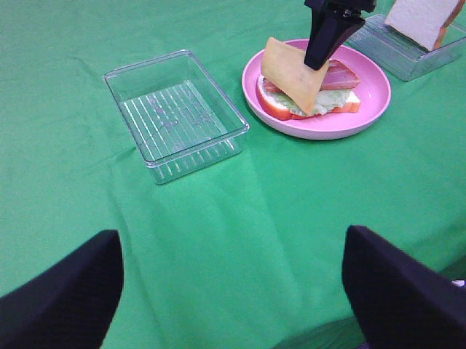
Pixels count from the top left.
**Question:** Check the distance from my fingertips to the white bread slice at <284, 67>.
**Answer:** approx. 40.1cm

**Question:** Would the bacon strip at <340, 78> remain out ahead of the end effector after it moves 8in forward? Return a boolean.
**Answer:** true

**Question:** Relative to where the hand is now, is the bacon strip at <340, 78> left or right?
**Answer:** right

